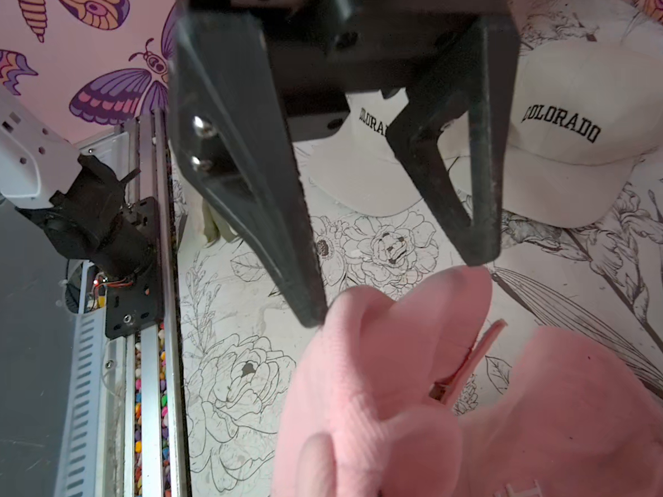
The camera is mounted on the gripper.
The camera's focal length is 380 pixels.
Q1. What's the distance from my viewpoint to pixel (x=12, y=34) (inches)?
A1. 22.4in

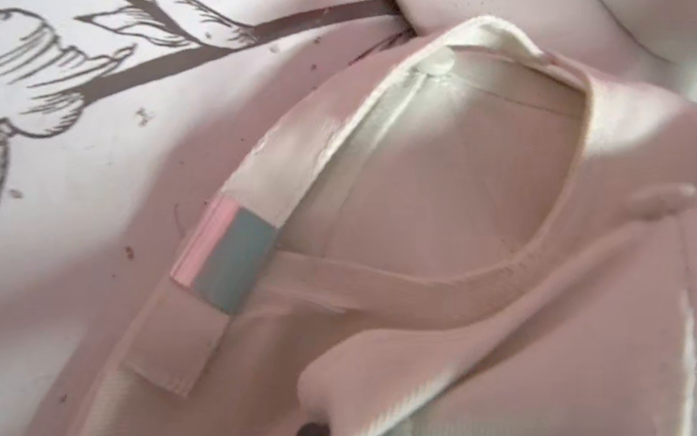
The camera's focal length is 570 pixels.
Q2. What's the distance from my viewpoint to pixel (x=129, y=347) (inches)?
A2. 4.8in

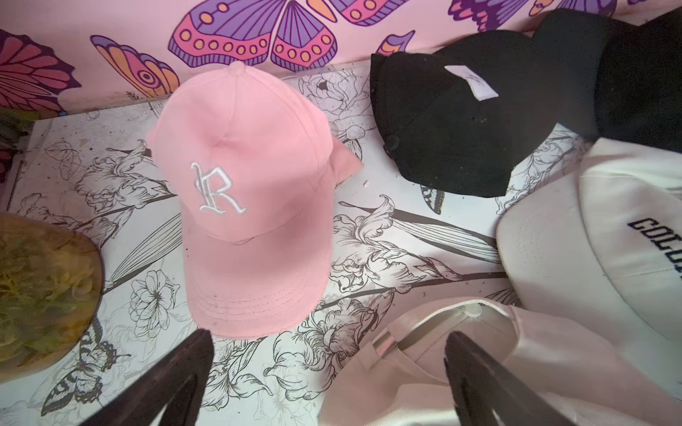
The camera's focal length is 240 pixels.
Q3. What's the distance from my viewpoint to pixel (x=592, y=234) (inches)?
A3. 9.1in

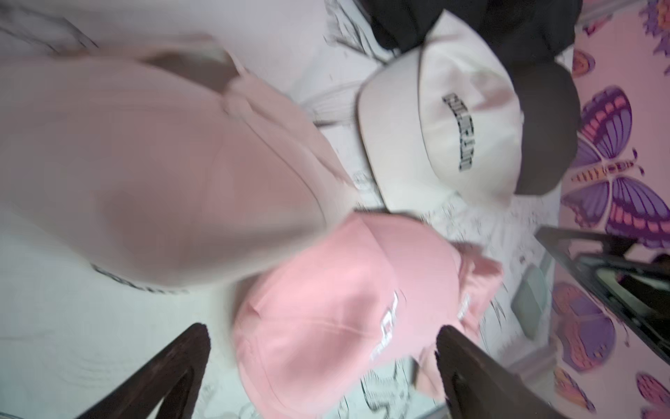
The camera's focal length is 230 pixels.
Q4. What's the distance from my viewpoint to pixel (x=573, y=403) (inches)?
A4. 21.5in

